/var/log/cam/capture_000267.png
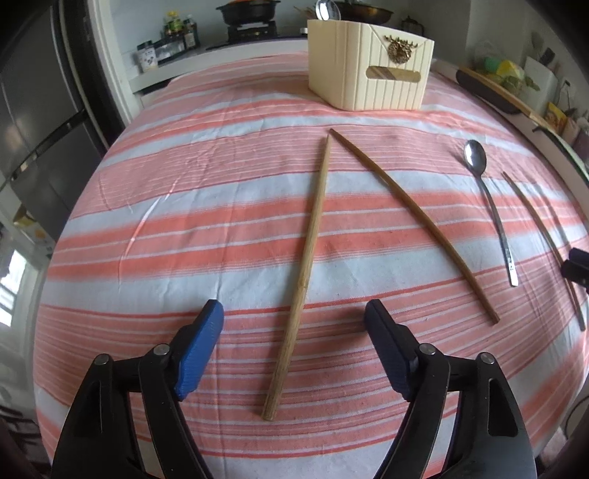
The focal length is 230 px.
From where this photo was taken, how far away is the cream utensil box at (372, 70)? 20.5 centimetres
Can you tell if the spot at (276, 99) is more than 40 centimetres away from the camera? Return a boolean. False
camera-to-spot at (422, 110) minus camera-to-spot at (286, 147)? 6.6 centimetres
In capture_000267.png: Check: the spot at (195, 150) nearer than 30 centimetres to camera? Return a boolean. True
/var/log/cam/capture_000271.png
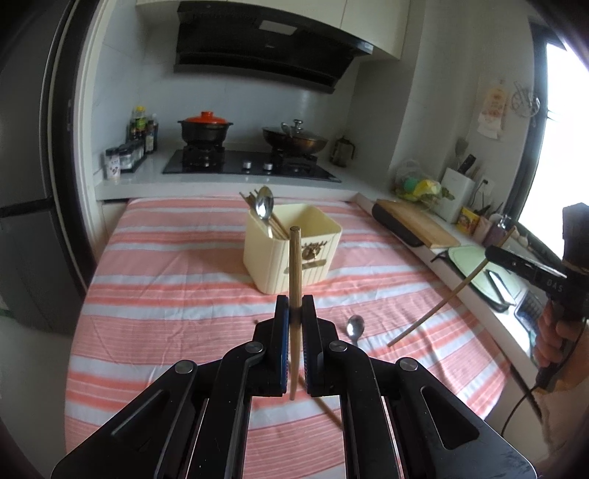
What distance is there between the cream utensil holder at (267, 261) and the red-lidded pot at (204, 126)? 70.9 centimetres
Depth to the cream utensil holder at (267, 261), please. 38.6 centimetres
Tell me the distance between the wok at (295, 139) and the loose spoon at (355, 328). 79.3 centimetres
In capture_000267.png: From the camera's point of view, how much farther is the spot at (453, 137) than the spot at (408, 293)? 10.6 centimetres
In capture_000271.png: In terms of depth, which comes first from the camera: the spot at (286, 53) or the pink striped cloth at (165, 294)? The pink striped cloth at (165, 294)
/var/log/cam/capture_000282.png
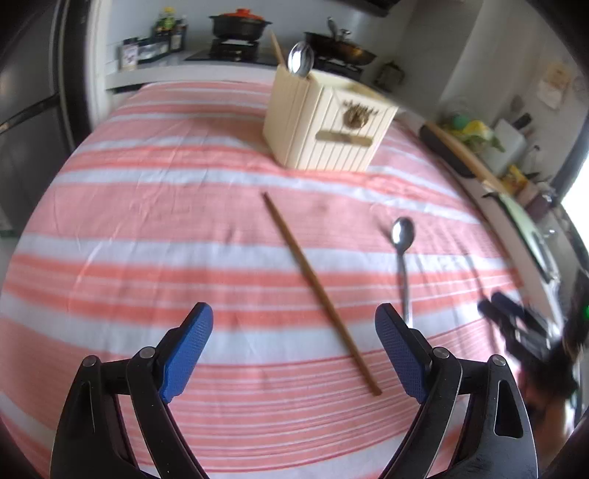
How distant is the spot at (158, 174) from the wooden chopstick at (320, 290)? 22.5 centimetres
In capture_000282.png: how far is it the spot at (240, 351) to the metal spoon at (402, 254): 21.0 centimetres
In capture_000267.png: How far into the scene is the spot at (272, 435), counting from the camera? 8.1 centimetres
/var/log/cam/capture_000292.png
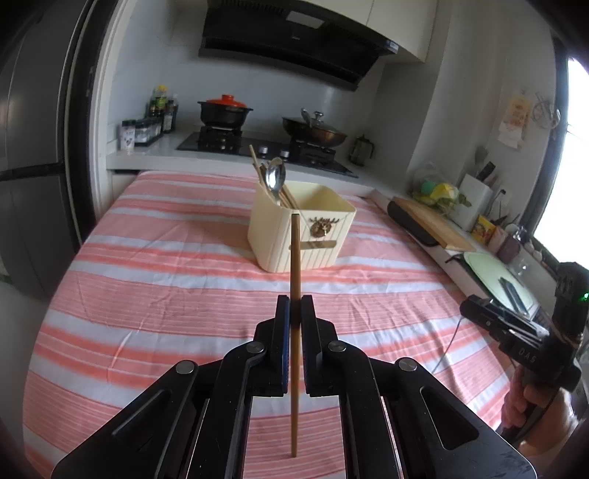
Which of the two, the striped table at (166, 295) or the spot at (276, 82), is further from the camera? The spot at (276, 82)
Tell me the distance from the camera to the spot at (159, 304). 26.8 centimetres
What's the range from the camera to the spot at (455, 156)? 84.8 centimetres
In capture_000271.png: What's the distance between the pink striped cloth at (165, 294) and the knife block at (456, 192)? 117.2 centimetres
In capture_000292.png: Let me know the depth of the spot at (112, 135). 53.0 centimetres
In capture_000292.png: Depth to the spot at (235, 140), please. 88.7 centimetres
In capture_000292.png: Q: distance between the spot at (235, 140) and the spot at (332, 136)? 42.3 centimetres
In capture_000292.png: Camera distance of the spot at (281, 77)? 100.0 centimetres
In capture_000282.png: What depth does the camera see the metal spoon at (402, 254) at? 25.4 centimetres
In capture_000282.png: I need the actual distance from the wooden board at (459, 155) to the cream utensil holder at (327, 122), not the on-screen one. 49.5 centimetres
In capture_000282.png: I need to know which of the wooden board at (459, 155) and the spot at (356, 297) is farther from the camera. The wooden board at (459, 155)
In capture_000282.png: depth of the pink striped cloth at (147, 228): 18.6 centimetres
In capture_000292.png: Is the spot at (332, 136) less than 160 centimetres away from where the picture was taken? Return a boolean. True
